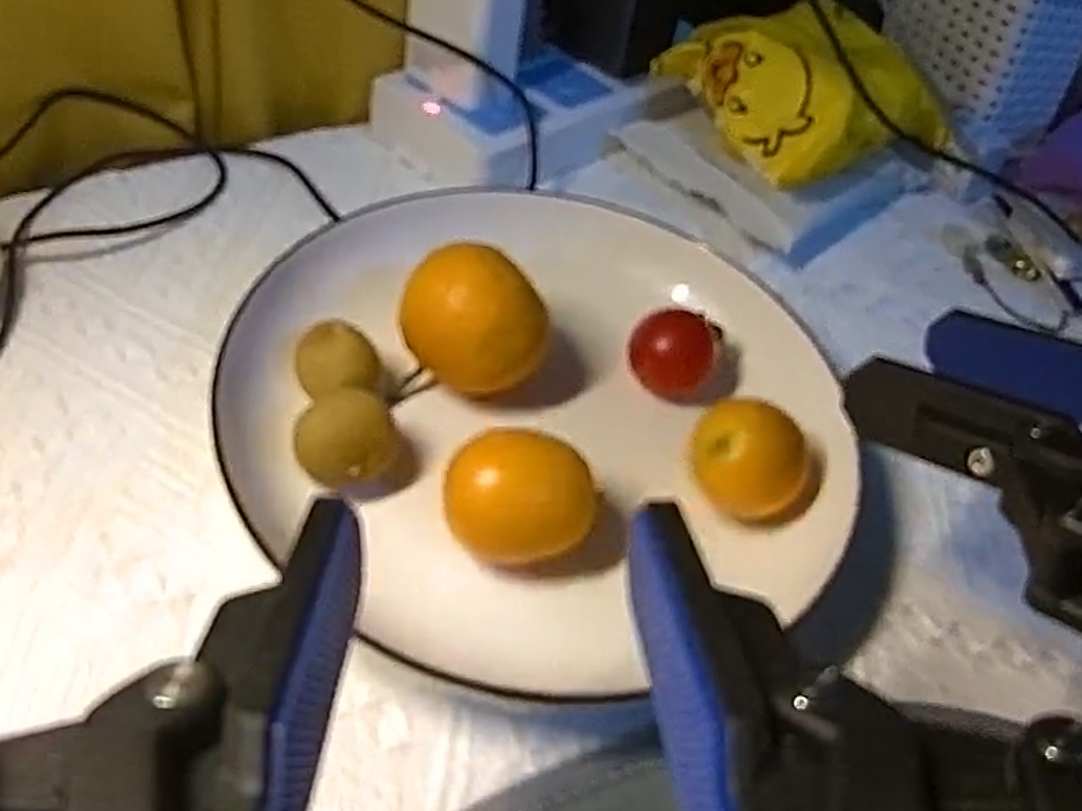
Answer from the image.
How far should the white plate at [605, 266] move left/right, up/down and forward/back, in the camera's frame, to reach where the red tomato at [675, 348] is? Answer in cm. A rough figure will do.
right 1 cm; down 3 cm; back 4 cm
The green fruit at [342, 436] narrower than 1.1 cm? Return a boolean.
false
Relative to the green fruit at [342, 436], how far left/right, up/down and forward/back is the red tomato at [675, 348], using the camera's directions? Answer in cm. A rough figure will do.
right 9 cm; up 2 cm; forward 4 cm
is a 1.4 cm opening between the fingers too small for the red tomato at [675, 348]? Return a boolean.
true
